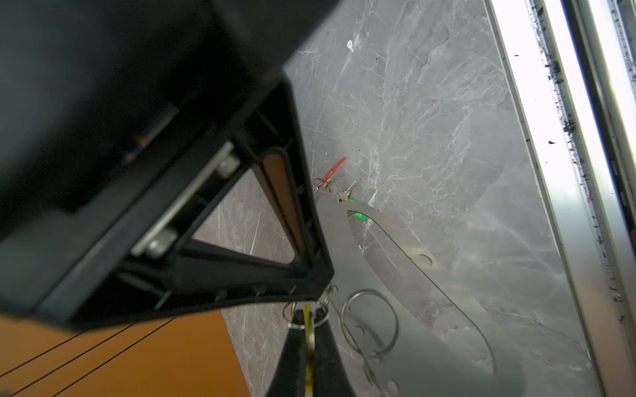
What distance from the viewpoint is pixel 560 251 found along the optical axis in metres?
0.205

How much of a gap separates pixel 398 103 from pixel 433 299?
0.750 feet

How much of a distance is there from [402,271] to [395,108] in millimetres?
194

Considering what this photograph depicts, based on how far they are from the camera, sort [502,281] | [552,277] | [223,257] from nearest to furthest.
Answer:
1. [223,257]
2. [552,277]
3. [502,281]

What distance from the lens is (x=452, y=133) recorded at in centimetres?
23.1

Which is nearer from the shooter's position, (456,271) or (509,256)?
(509,256)

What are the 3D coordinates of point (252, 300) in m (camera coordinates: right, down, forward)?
(-0.018, 0.032, 0.072)

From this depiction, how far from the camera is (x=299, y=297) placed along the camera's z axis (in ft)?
0.284

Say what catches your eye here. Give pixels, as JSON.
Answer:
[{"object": "keyring", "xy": [397, 324]}]

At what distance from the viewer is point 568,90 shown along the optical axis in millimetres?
191

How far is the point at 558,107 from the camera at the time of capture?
196mm

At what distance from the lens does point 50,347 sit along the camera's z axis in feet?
1.340

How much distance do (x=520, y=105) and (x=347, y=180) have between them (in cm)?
18.7

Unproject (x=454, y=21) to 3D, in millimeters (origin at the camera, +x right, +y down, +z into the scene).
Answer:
(137, -153, 211)

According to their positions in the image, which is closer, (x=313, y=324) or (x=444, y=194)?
(x=313, y=324)

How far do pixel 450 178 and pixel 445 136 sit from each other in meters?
0.043

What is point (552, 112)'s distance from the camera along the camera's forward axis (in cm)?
19.8

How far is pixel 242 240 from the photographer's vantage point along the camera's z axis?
0.498m
